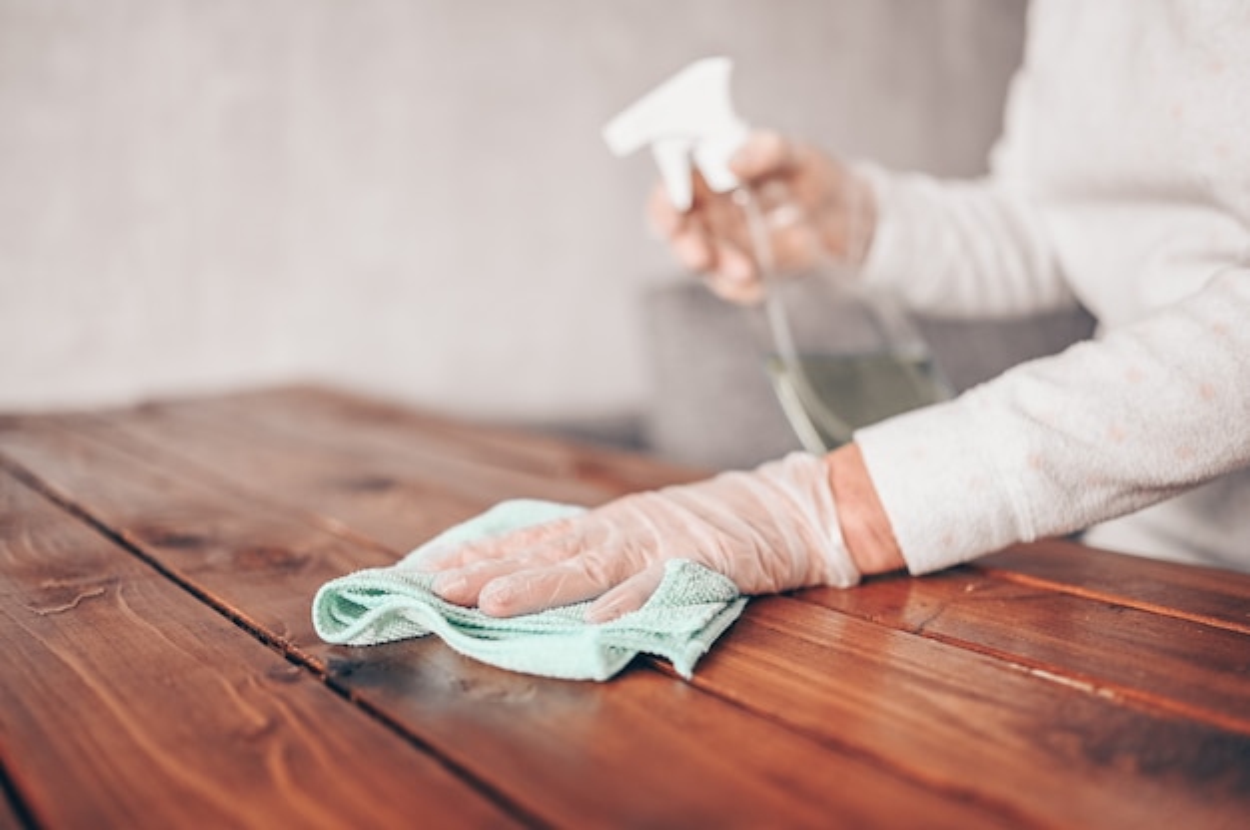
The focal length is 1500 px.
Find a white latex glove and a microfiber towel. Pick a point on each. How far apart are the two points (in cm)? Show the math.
White latex glove: pixel (655, 533), depth ≈ 73.0 cm
Microfiber towel: pixel (542, 631), depth ≈ 65.7 cm
Offset across the image ≈ 6.3 cm
Depth offset = 73.0 - 65.7 = 7.3 cm
Distance = √(offset across the image² + depth offset²) = √(6.3² + 7.3²) = 9.6 cm
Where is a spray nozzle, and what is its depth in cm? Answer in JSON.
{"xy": [685, 128], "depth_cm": 92.5}
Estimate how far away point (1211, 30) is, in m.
0.792
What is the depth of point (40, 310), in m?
1.348
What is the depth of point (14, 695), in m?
0.610
